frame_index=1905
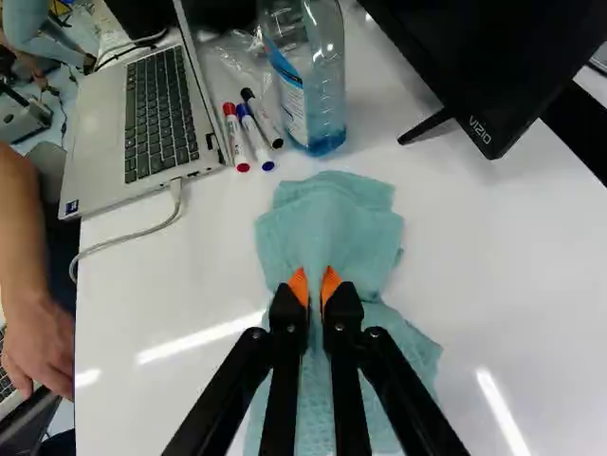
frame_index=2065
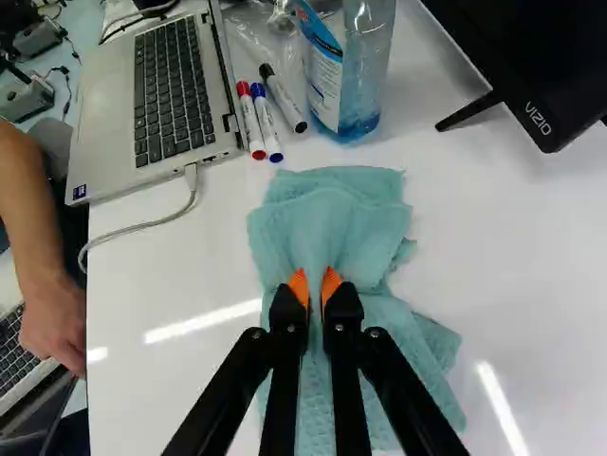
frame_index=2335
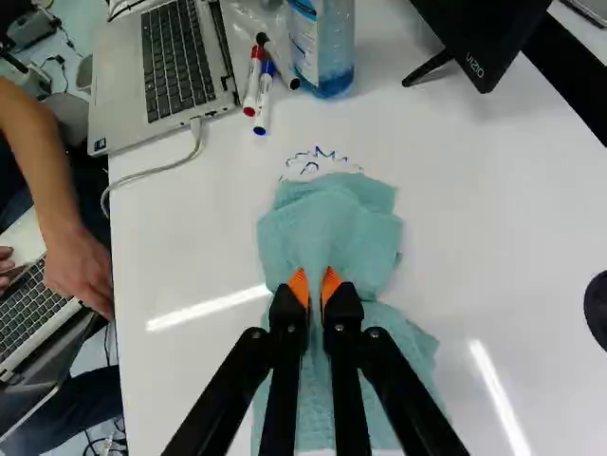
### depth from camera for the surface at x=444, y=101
11.3 inches

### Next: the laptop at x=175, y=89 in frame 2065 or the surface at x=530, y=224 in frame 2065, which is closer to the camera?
The surface at x=530, y=224 in frame 2065

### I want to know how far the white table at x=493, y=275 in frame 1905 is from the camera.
8.4 inches

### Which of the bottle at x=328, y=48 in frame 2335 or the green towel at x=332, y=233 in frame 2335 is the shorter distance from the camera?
The green towel

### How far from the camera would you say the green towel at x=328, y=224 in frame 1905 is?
6.7 inches

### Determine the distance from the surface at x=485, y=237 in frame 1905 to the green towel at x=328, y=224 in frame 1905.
6.8 inches

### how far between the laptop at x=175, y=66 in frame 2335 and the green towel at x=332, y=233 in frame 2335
14.8 inches

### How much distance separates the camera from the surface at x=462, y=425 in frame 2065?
6.1 inches

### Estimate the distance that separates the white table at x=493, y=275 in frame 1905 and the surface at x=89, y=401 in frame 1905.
15.9 inches

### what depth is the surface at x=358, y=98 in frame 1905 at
12.5 inches

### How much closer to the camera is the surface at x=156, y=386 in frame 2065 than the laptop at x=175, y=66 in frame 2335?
5.7 inches

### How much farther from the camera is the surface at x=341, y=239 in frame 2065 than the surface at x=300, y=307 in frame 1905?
2.2 inches

